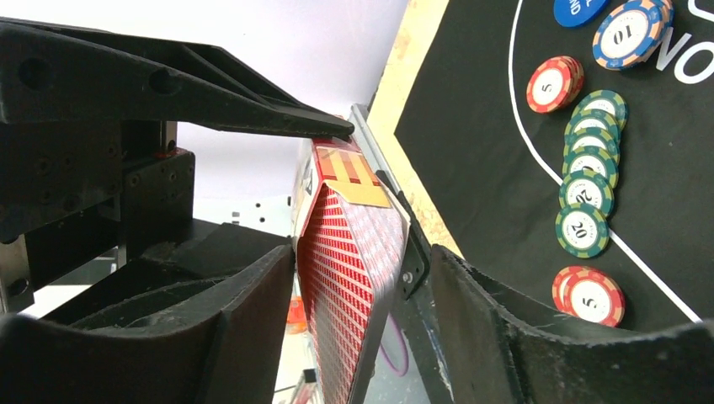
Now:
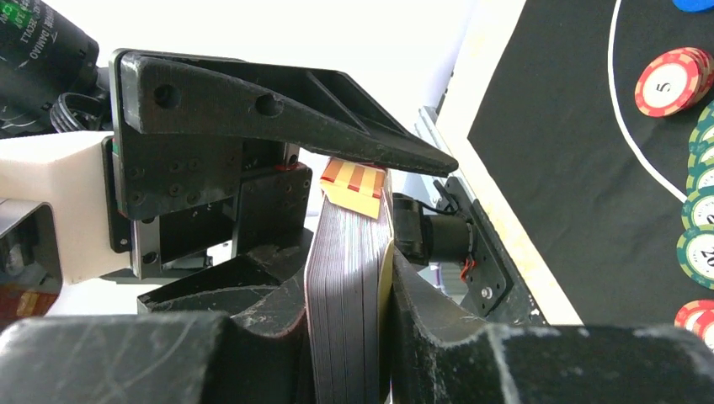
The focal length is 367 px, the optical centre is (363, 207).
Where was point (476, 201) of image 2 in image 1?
[401, 193]
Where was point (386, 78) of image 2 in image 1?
[320, 73]
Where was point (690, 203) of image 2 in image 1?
[565, 185]
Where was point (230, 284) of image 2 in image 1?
moved
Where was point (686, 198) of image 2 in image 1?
[562, 181]
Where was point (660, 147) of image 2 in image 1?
[545, 140]
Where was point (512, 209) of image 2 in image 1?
[431, 199]
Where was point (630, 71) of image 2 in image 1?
[523, 74]
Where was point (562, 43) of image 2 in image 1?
[474, 48]
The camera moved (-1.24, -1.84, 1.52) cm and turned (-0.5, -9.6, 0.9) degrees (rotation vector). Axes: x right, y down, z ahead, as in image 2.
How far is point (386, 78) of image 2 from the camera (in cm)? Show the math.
Match in image 1: (320, 73)
Lens distortion: small
With the camera's turn undone = (320, 73) rotated by (0.5, 9.6, -0.9) degrees = (380, 70)
Disparity in y = 70 - 78 = -8 px, too small to triangulate
Depth ≈ 62.9 cm
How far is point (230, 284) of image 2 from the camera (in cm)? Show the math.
Match in image 1: it moved, so can't triangulate
Depth ≈ 16.3 cm
